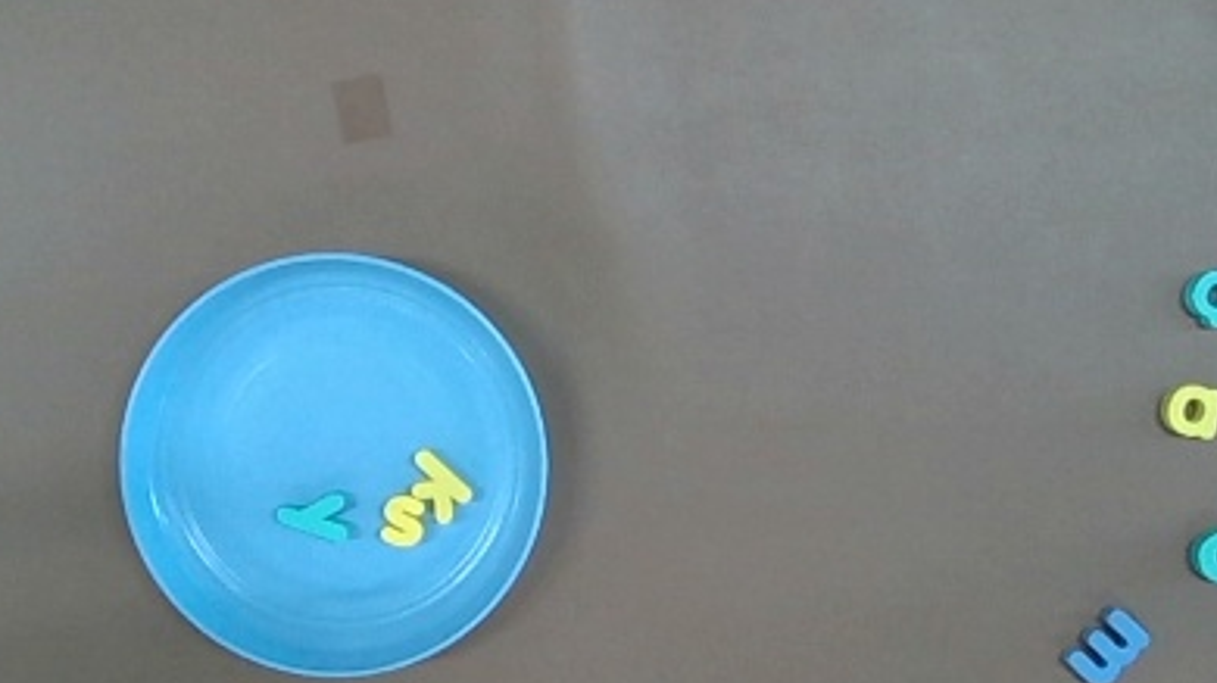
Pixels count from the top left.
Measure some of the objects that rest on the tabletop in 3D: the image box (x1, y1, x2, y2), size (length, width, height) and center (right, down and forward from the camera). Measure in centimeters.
blue plate: [119, 256, 549, 677], [19.3, 19.3, 1.9], [-12.8, 5.9, 56.4] cm

